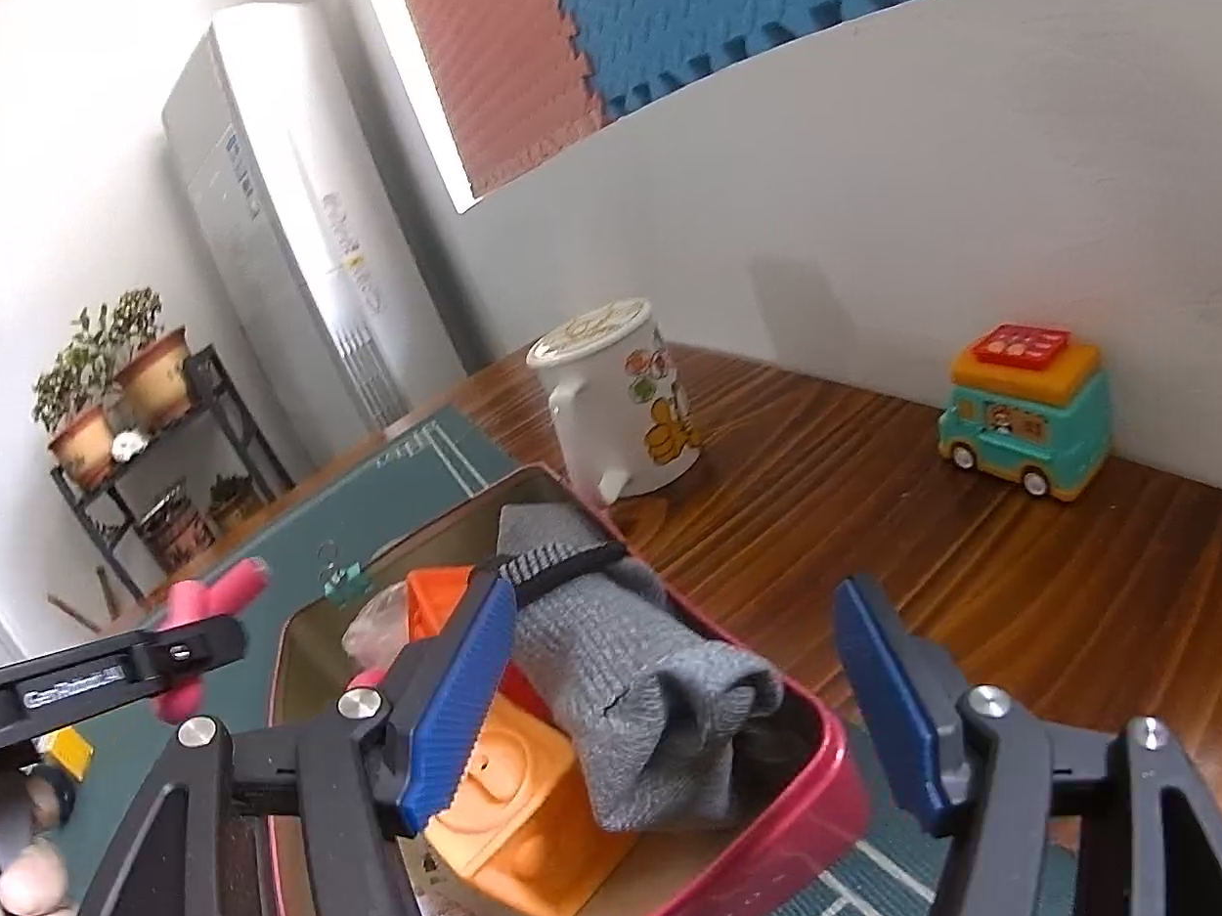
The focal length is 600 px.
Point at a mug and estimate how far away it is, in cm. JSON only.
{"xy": [628, 436], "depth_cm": 35.0}
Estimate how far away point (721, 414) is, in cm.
43.2
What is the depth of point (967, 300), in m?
0.276
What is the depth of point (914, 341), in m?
0.325
